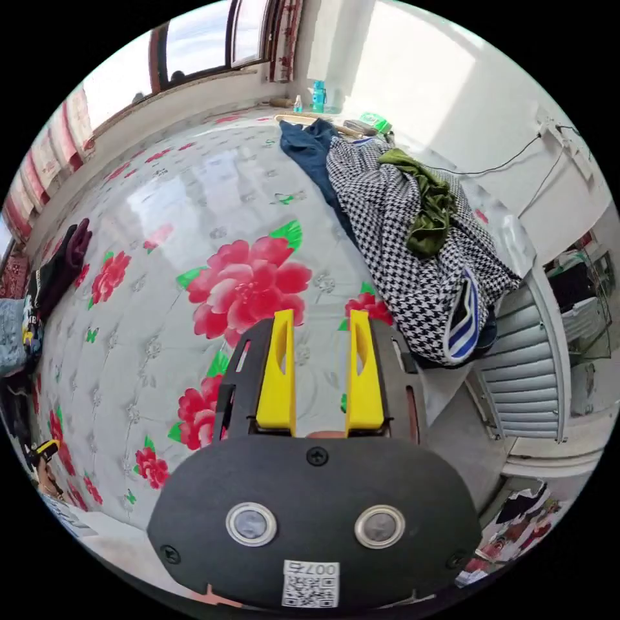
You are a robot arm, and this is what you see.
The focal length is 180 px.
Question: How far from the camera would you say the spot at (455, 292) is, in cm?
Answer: 21.9

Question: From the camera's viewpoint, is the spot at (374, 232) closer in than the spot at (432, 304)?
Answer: Nope

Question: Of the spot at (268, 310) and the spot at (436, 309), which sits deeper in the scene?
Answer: spot at (268, 310)

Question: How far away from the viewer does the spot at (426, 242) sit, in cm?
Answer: 26.0

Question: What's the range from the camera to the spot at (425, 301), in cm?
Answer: 25.0

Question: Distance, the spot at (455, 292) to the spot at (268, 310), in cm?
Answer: 29.4

